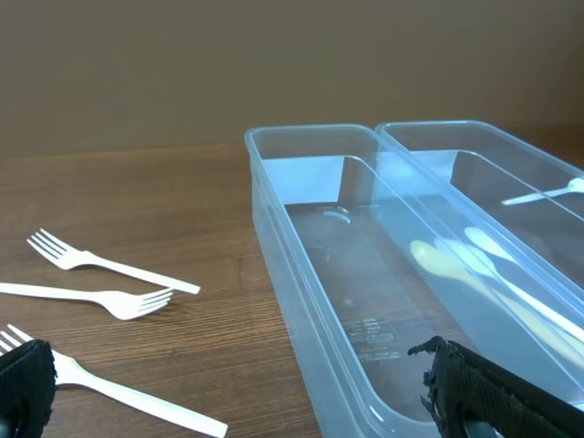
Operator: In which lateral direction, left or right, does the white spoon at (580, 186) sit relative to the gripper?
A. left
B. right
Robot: B
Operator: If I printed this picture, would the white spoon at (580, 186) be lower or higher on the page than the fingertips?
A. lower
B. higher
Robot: B
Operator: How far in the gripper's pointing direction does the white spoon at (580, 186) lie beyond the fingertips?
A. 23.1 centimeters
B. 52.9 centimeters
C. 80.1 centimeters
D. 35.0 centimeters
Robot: A
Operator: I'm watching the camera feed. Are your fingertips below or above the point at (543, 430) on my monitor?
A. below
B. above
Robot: B
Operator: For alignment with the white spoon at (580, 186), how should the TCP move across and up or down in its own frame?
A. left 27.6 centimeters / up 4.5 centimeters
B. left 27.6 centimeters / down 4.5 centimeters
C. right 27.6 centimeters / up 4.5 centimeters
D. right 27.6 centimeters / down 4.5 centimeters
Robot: D
